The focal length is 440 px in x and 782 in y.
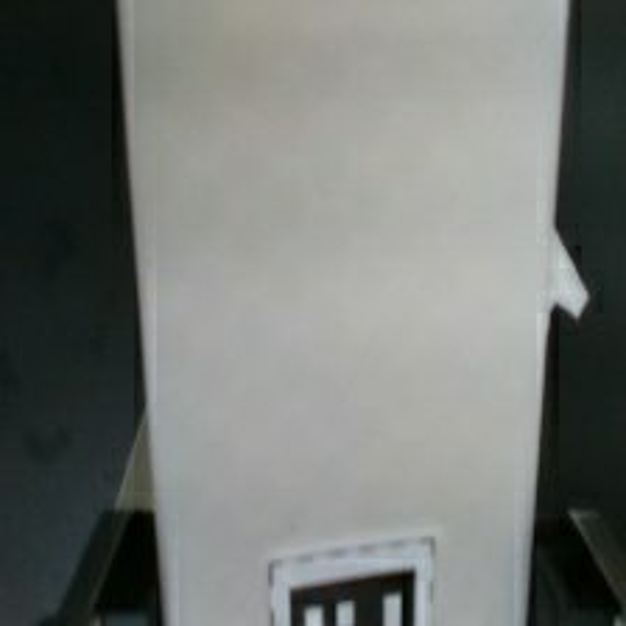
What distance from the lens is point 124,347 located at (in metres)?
0.219

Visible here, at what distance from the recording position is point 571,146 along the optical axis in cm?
24.0

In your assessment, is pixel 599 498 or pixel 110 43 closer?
pixel 110 43

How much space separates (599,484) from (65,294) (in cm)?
31.0

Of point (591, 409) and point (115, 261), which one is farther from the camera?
point (591, 409)

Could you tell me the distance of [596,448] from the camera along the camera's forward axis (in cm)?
27.3

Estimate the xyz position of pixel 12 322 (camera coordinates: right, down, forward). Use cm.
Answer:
(-14.3, 0.4, 20.8)

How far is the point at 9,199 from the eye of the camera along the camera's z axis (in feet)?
0.656

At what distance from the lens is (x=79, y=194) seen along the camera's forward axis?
0.205 m

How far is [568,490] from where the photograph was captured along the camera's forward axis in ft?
0.899

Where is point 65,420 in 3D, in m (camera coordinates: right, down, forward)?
(-0.125, 0.031, 0.219)

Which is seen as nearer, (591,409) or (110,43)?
(110,43)

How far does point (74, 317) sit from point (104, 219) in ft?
0.103

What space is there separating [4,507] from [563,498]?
12.31 inches

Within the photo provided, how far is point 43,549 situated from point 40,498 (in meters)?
0.016

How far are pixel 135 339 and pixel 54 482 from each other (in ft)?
0.192

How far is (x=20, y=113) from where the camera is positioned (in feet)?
0.643

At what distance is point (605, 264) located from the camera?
25.4 centimetres

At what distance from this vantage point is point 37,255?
0.206m

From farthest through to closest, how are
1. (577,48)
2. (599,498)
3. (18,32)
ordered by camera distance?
(599,498)
(577,48)
(18,32)

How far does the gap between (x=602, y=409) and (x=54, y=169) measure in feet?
1.010

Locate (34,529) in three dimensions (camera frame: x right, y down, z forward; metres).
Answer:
(-0.143, 0.063, 0.224)

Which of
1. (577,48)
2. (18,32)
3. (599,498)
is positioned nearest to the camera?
(18,32)
